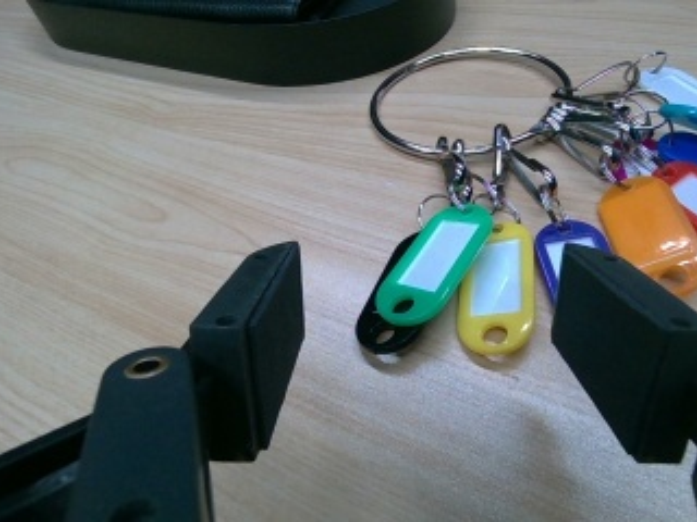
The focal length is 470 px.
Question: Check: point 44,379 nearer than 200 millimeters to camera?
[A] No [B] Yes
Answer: B

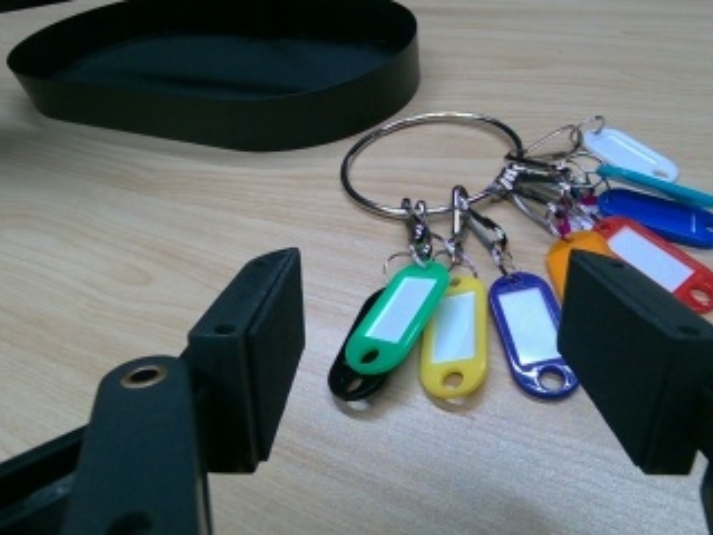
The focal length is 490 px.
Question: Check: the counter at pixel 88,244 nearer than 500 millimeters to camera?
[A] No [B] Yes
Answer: B

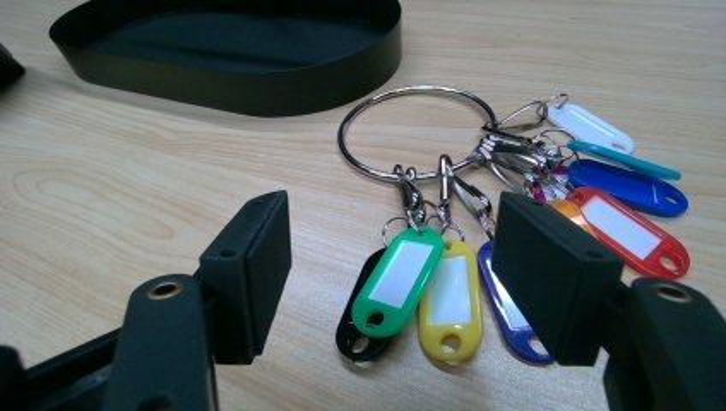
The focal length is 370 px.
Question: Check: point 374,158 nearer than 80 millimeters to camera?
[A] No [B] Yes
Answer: A

